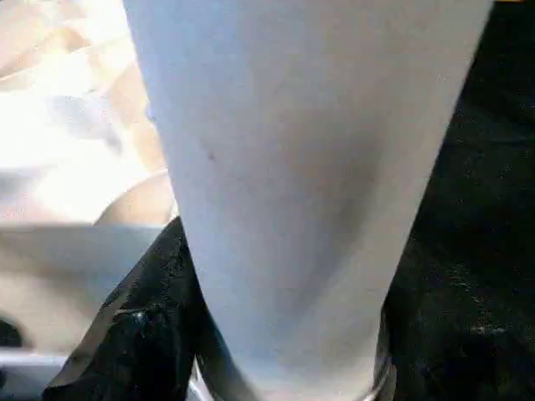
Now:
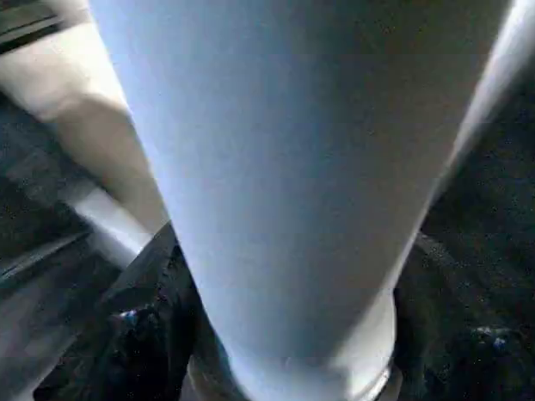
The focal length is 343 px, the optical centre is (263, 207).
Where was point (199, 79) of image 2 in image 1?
out of view
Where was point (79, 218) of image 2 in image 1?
out of view
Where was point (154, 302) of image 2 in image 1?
on the gripper
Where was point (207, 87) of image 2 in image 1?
out of view
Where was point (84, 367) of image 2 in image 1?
on the gripper
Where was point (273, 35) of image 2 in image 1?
out of view
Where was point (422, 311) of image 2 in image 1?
on the gripper
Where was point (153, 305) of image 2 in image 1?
on the gripper
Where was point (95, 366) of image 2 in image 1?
on the gripper
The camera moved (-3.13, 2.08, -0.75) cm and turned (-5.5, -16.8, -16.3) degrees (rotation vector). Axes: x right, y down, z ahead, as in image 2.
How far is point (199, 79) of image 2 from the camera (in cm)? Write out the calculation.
Same point in image 1: out of view, so can't triangulate
Depth by eye ≈ 3.9 cm
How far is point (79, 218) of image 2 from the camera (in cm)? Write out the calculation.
Same point in image 1: out of view, so can't triangulate
Depth by eye ≈ 17.4 cm
